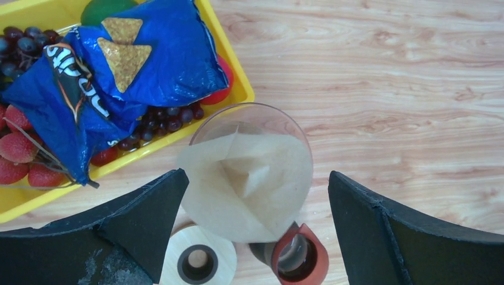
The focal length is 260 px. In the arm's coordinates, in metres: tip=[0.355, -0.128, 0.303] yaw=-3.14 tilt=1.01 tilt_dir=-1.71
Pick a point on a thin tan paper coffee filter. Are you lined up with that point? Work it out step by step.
Thin tan paper coffee filter: pixel (249, 168)
Spot straight below the gripper: (242, 174)
Offset right in the picture ≈ 0.004 m
Offset up in the picture ≈ 0.004 m
Picture right, in the arm's axes = (cos(yaw), sin(yaw)) = (cos(-3.14), sin(-3.14)) = (-1.000, -0.002)
Picture up, in the arm's axes = (-sin(yaw), cos(yaw)) = (0.002, -1.000)
Move = offset right × picture right + offset up × picture up = 0.004 × (-1.000, -0.002) + 0.004 × (0.002, -1.000) = (-0.004, -0.004) m
Target = tip + move = (0.355, -0.128) + (-0.004, -0.004) = (0.351, -0.132) m
Length of the move = √((-0.004)² + (-0.004)²) = 0.006 m
Lined up (within 0.02 m)? 0.006 < 0.02, so yes
